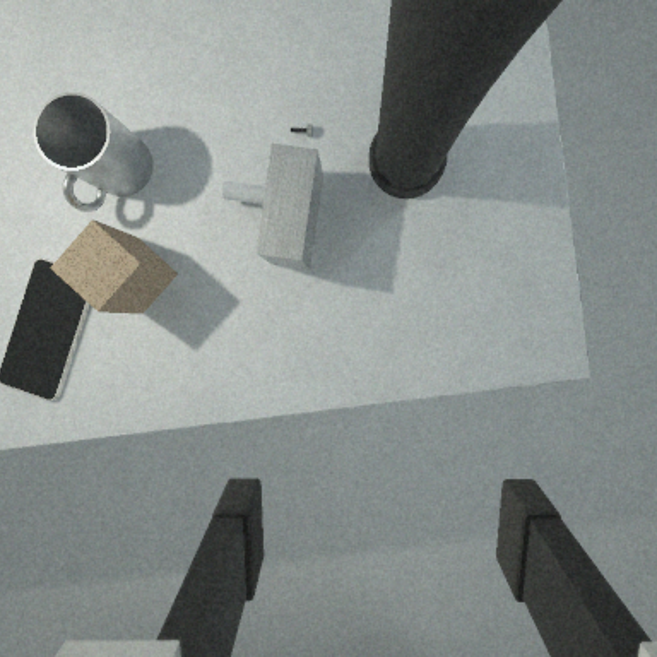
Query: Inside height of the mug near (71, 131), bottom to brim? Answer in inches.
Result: 3.8 in.
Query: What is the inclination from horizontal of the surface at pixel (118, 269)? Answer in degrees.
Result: 1°.
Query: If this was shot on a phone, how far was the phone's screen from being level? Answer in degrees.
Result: 4°.
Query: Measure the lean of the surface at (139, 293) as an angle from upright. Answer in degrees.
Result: 0°.
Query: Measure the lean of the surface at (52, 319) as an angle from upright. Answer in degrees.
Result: 90°.
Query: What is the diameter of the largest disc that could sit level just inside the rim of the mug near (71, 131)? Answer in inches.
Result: 2.8 in.
